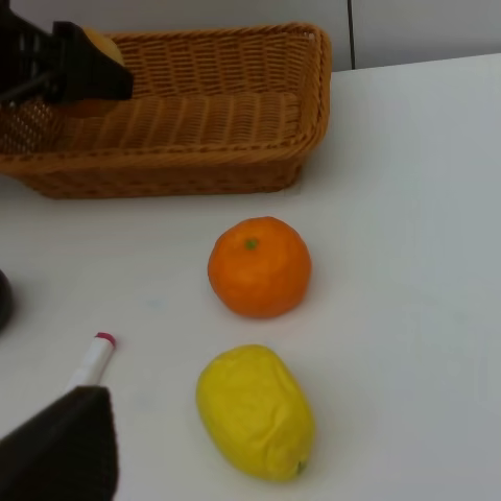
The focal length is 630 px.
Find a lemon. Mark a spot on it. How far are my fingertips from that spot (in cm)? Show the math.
Where the fingertips would meet: pixel (356, 416), depth ≈ 12.0 cm
Lemon: pixel (256, 414), depth ≈ 34.5 cm
Ahead = object depth - fingertip depth = 34.5 - 12.0 = 22.5 cm
Right of the fingertips ≈ -4.6 cm
Down from the fingertips ≈ 5.7 cm
Total distance = √(ahead² + right² + down²) = √(22.5² + (-4.6)² + 5.7²) = 23.7 cm
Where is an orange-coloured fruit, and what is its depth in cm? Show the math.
Location: (261, 260)
Edges: (215, 291), (305, 246)
Size in the image = √((305 - 215)² + (291 - 246)²) = 101 px
Physical size ≈ 6.9 cm
Distance from the camera = focal length × physical size / size in the image = 630 × 6.9 / 101 = 43.0 cm
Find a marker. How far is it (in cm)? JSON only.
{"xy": [89, 373], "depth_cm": 42.4}
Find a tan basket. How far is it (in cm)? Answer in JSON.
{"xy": [225, 115], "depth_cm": 62.3}
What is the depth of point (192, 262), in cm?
49.7
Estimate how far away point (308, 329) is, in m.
0.444
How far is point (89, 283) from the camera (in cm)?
49.1
